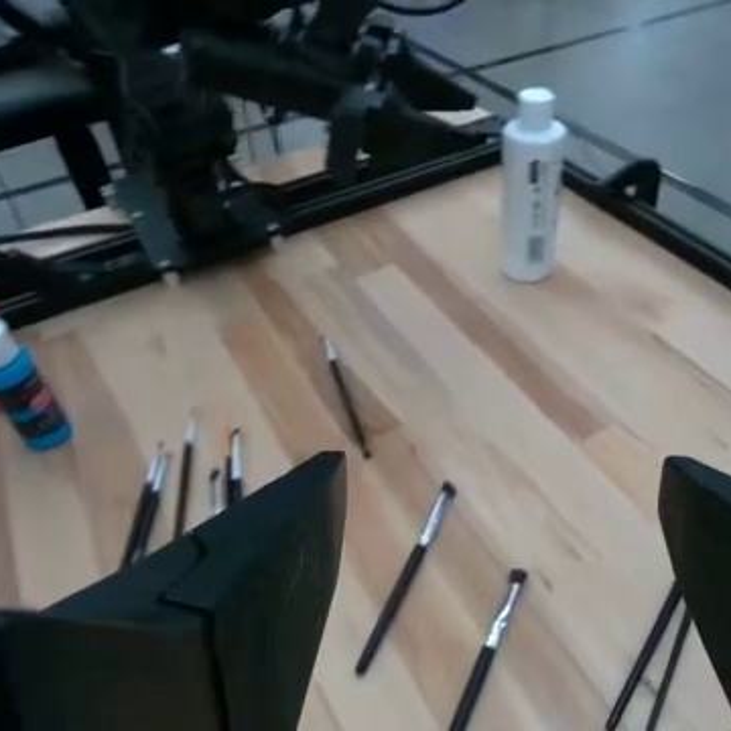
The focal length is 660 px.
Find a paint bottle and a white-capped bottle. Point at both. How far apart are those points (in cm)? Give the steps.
Paint bottle: pixel (7, 374), depth ≈ 43.2 cm
White-capped bottle: pixel (535, 135), depth ≈ 51.5 cm
Offset in the image plane ≈ 40.4 cm
Depth offset = 51.5 - 43.2 = 8.3 cm
Distance = √(offset in the image plane² + depth offset²) = √(40.4² + 8.3²) = 41.2 cm
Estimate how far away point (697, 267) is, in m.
0.610
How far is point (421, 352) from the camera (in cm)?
54.2
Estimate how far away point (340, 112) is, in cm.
40.7
